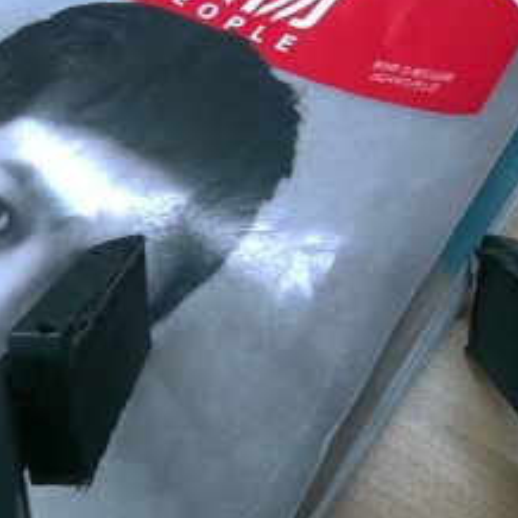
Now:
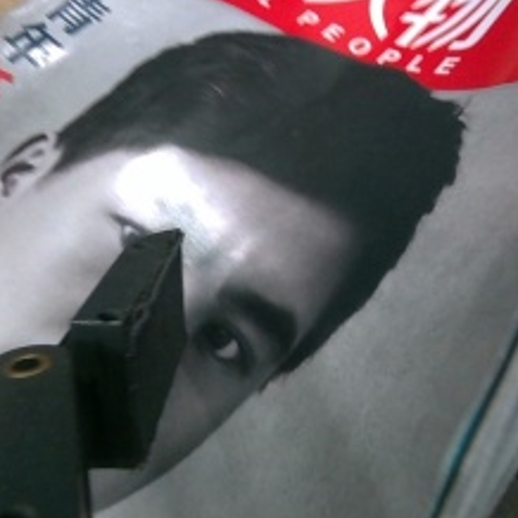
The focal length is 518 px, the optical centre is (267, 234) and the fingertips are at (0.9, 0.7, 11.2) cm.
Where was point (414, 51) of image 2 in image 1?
[258, 19]
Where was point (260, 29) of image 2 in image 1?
[113, 0]
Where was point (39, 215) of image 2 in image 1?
out of view
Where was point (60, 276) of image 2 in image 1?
out of view
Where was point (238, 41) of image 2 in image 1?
[92, 12]
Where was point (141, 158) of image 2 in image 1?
out of view
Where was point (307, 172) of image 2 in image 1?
[154, 136]
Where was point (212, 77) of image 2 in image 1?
[66, 49]
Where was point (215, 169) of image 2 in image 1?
[68, 138]
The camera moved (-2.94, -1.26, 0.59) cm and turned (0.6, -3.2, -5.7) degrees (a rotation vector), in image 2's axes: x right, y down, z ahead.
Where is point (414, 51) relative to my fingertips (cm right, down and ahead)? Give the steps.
In image 1: (258, 19)
Lens distortion: small
Without the rotation = (258, 19) rotated by (-0.6, 3.2, 5.7) degrees = (308, 27)
Parallax in x = 308 − 414 = -106 px
Pixels from centre = 308 − 267 = 41 px
Depth = (focal length × move right − pixels from centre × move ahead) ÷ parallax = (518 × (-2.94) − 41 × 0.59) ÷ (-106) = (-1522.92 − 24.19) ÷ (-106) = -1547.11 ÷ (-106) = 14.6 cm
Right of the camera = (x − centre x) × depth ÷ focal length = (414 − 267) × 14.6 ÷ 518 = 4.1 cm
Down from the camera = (y − centre y) × depth ÷ focal length = (51 − 234) × 14.6 ÷ 518 = -5.2 cm
Offset = (right, down, depth) − fingertips = (4.1, -5.2, 14.6) − (0.9, 0.7, 11.2) = (3.2, -5.9, 3.4) cm
Between the fingers? no
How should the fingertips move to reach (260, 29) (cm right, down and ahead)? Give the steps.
In image 1: (113, 0)
Lens distortion: small
Without the rotation = (113, 0) rotated by (-0.6, 3.2, 5.7) degrees = (168, -3)
Parallax in x = 168 − 260 = -92 px
Pixels from centre = 168 − 267 = -99 px
Depth = (focal length × move right − pixels from centre × move ahead) ÷ parallax = (518 × (-2.94) − (-99) × 0.59) ÷ (-92) = (-1522.92 − (-58.41)) ÷ (-92) = -1464.51 ÷ (-92) = 15.9 cm
Right of the camera = (x − centre x) × depth ÷ focal length = (260 − 267) × 15.9 ÷ 518 = -0.2 cm
Down from the camera = (y − centre y) × depth ÷ focal length = (29 − 234) × 15.9 ÷ 518 = -6.3 cm
Offset = (right, down, depth) − fingertips = (-0.2, -6.3, 15.9) − (0.9, 0.7, 11.2) = (-1.1, -7.0, 4.7) cm
Between the fingers? no
